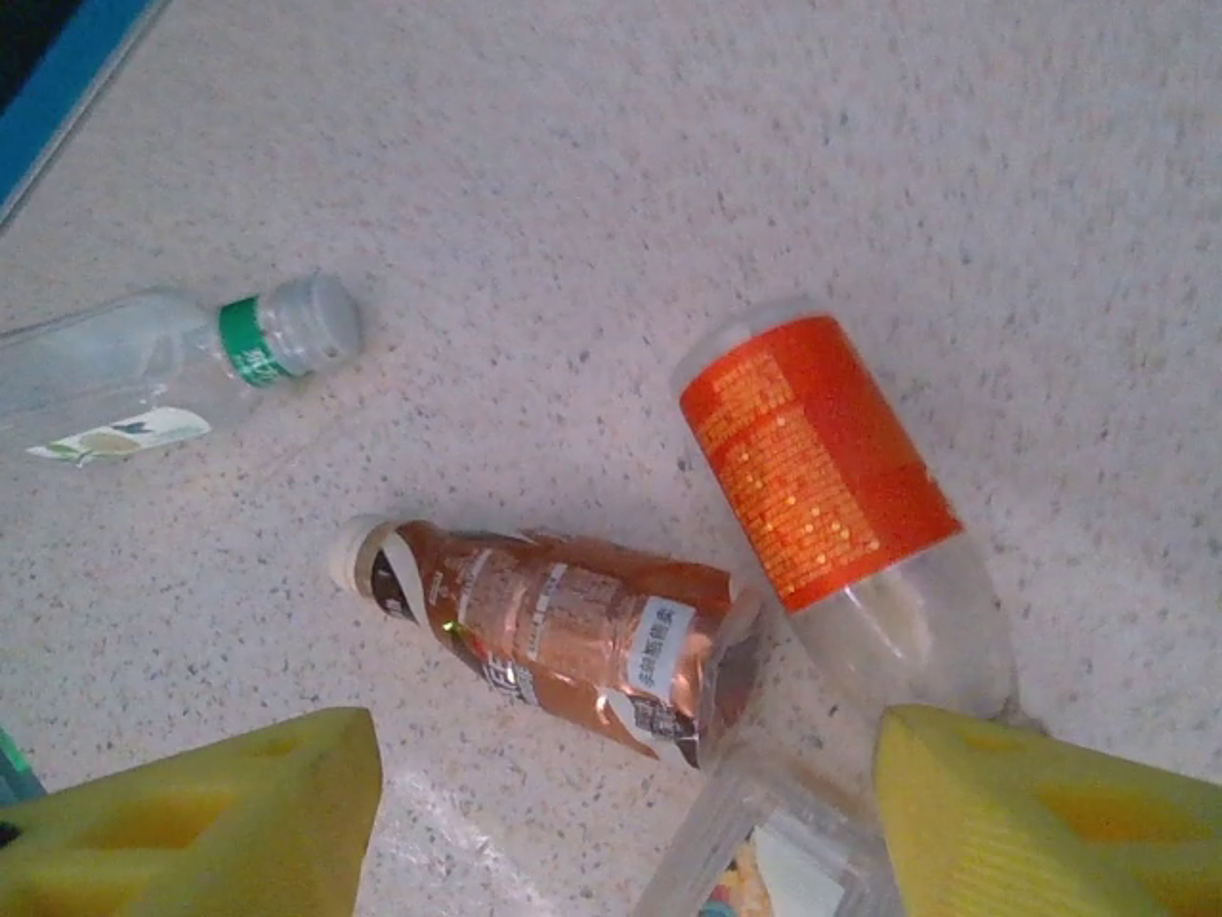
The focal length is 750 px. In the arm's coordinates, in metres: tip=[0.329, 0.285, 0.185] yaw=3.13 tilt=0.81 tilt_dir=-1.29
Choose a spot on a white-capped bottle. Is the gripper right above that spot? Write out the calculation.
White-capped bottle: pixel (146, 371)
Where the gripper would land: (773, 717)
Gap right in the picture ≈ -0.247 m
Gap up in the picture ≈ 0.139 m
Picture right, in the arm's axes = (cos(yaw), sin(yaw)) = (cos(3.13), sin(3.13)) = (-1.000, 0.012)
Picture up, in the arm's axes = (-sin(yaw), cos(yaw)) = (-0.012, -1.000)
Move = gap right × picture right + gap up × picture up = -0.247 × (-1.000, 0.012) + 0.139 × (-0.012, -1.000) = (0.245, -0.142) m
Target = tip + move = (0.329, 0.285) + (0.245, -0.142) = (0.574, 0.143) m
Length of the move = √(0.245² + (-0.142)²) = 0.283 m
Lined up (within 0.02 m)? 0.283 ≥ 0.02, so no
